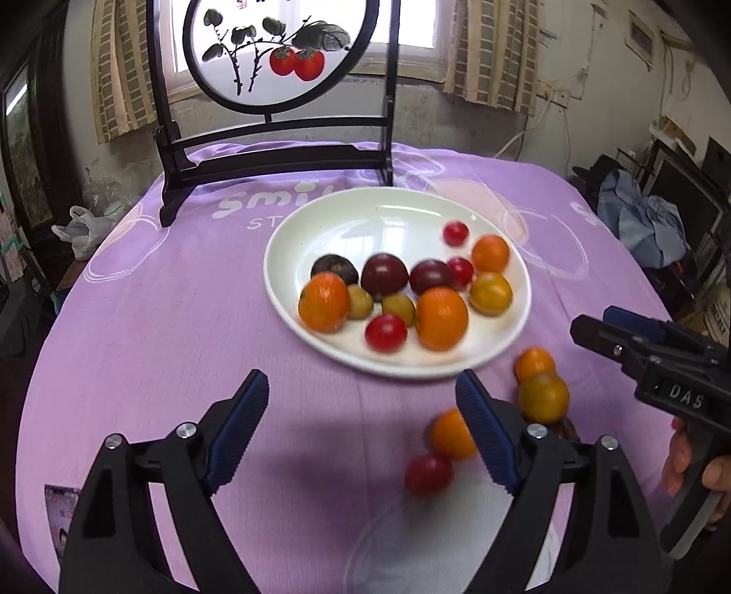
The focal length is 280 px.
Q: Determine the distance from point (536, 272) to the white plate at (292, 238). Use millimeters. A rough figure will do. Tell me briefly.
A: Close to 279 millimetres.
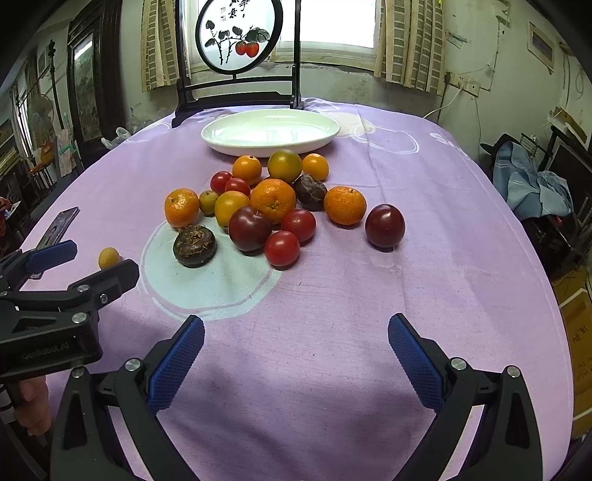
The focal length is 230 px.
Q: Determine the distance from point (268, 155) to the purple cloth at (444, 259). Use millimeters. A rough figure will do. Tell me briefly.
A: Close to 262 millimetres.
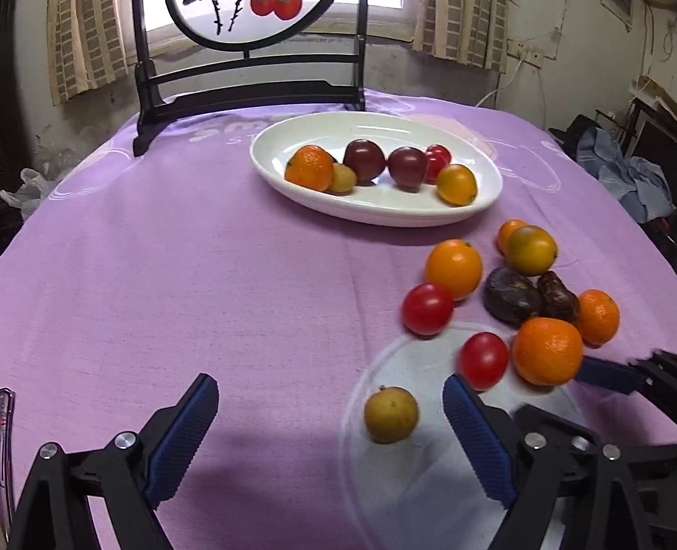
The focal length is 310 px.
Q: Determine the distance from the small yellow-green fruit at (390, 413) to point (321, 344). Use millimeters. A rough figure will do. Tell me briefly.
A: Close to 61 millimetres.
